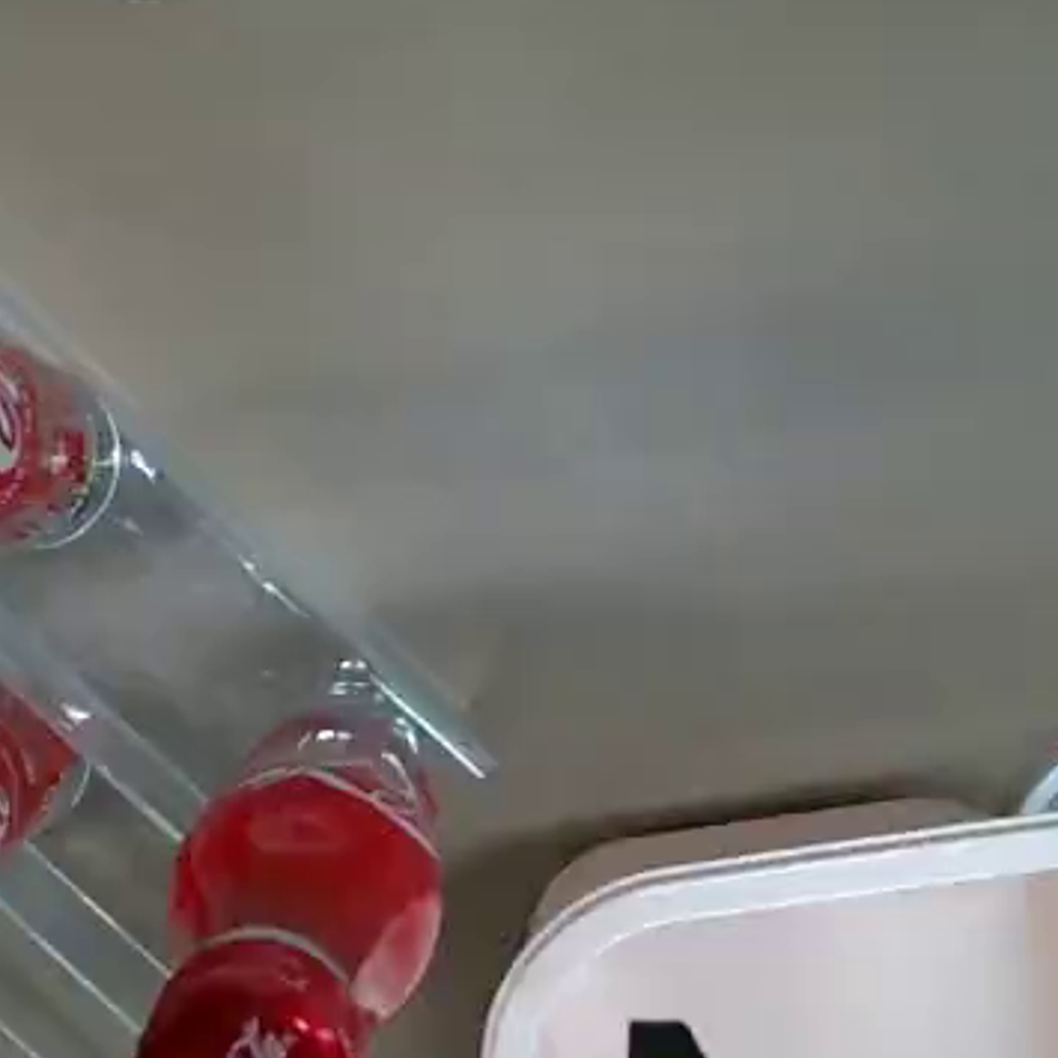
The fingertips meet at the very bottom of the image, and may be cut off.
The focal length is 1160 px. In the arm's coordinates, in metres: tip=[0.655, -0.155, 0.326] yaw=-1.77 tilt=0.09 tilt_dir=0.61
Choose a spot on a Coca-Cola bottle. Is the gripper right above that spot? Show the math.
Coca-Cola bottle: at (290, 952)
Going straight down, the gripper lands at: (298, 1032)
Gap right in the picture ≈ -0.001 m
Gap up in the picture ≈ 0.011 m
Picture right, in the arm's axes = (cos(yaw), sin(yaw)) = (cos(-1.77), sin(-1.77)) = (-0.198, -0.980)
Picture up, in the arm's axes = (-sin(yaw), cos(yaw)) = (0.980, -0.198)
Move = gap right × picture right + gap up × picture up = -0.001 × (-0.198, -0.980) + 0.011 × (0.980, -0.198) = (0.011, -0.001) m
Goal = tip + move = (0.655, -0.155) + (0.011, -0.001) = (0.666, -0.156) m
Length of the move = √(0.011² + (-0.001)²) = 0.011 m
Lined up (within 0.02 m)? 0.011 < 0.02, so yes
